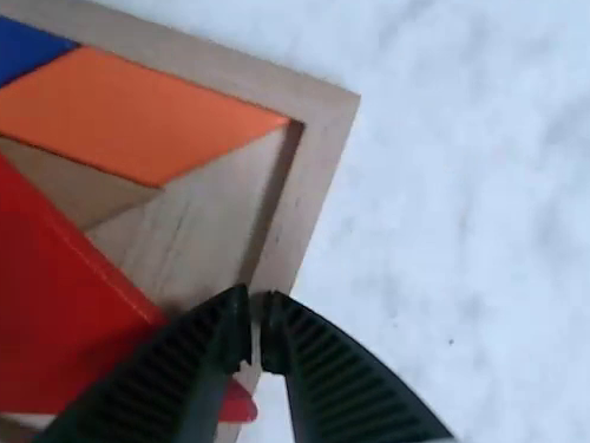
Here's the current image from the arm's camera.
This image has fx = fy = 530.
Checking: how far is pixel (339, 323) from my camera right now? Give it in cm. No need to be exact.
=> 13 centimeters
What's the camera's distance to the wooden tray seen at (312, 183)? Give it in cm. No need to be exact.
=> 12 centimeters
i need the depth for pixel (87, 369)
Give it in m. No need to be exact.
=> 0.12 meters
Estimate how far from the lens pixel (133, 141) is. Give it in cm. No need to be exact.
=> 12 centimeters
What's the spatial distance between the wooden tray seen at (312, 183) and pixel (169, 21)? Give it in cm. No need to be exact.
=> 5 centimeters
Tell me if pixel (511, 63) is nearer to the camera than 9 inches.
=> Yes
